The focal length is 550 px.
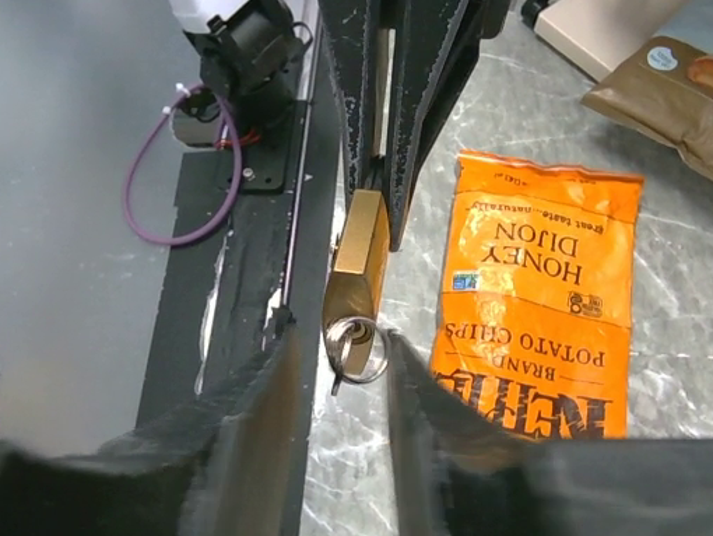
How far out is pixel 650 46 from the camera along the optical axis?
0.51 metres

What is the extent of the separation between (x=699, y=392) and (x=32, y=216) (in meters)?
0.66

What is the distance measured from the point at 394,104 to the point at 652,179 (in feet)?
1.52

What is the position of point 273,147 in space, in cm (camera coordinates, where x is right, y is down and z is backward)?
(-8.6, -12.5, -57.5)

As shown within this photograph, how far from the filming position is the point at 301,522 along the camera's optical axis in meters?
0.44

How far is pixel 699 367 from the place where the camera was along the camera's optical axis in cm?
44.9

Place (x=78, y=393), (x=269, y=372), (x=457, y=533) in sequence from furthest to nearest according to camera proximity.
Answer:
1. (x=78, y=393)
2. (x=269, y=372)
3. (x=457, y=533)

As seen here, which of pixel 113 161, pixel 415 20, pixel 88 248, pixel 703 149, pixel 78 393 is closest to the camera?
pixel 415 20

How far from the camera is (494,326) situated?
0.44 meters

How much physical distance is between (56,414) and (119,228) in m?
0.19

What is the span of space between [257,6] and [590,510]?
50.1 centimetres

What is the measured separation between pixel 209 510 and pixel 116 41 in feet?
2.38

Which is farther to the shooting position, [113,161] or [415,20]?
[113,161]

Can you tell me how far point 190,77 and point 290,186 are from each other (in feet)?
0.64

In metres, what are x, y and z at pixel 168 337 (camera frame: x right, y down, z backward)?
(-0.174, 0.065, -0.508)

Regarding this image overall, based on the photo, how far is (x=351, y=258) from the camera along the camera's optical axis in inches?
4.89

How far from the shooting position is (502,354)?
17.00 inches

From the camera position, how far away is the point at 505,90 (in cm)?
57.9

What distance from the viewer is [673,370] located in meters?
0.45

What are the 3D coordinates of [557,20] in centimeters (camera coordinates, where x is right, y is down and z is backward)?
(20.9, -25.8, -57.3)

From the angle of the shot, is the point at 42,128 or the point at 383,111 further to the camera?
the point at 42,128

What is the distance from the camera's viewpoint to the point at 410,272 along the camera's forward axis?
20.13 inches

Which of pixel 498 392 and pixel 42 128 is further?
pixel 42 128
